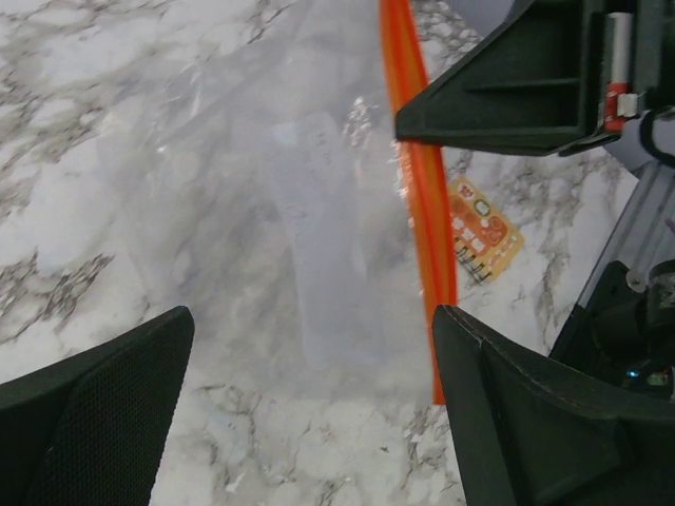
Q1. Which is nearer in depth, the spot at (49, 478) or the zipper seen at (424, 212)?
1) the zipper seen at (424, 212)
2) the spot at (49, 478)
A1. 2

